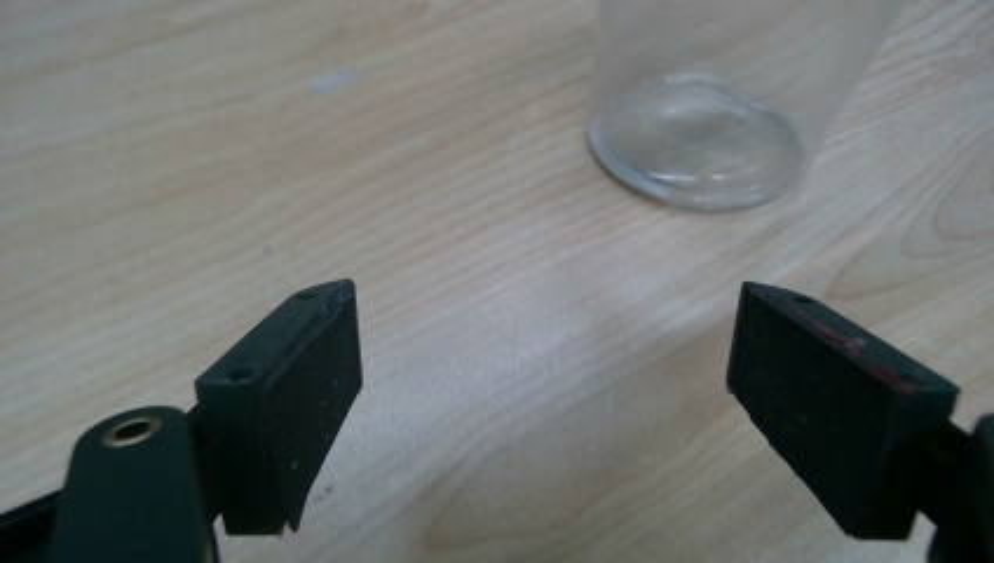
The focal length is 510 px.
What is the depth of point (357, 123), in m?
0.203
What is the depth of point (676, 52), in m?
0.219
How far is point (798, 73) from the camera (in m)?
0.206
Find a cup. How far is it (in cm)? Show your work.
Position in the image: (725, 76)
Endpoints: (591, 105), (842, 105)
Size in the image = 842 - 591 = 251 px
Actual size ≈ 9.6 cm
Distance from the camera = focal length × actual size / size in the image = 510 × 9.6 / 251 = 19.5 cm
